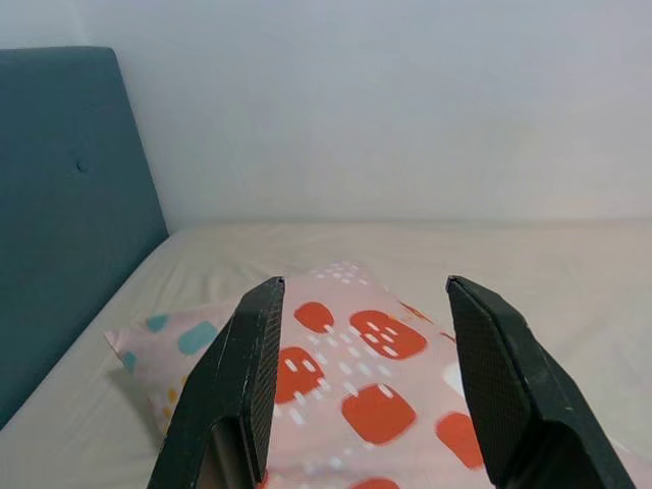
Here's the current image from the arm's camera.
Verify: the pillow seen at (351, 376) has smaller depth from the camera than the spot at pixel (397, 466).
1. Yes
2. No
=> 2
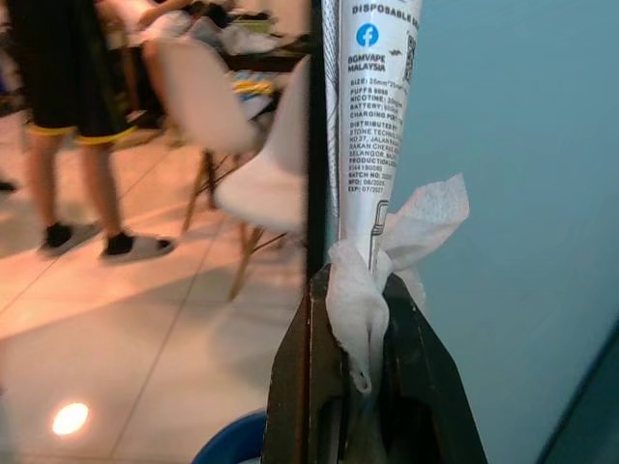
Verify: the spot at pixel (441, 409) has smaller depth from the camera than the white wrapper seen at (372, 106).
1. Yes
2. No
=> 1
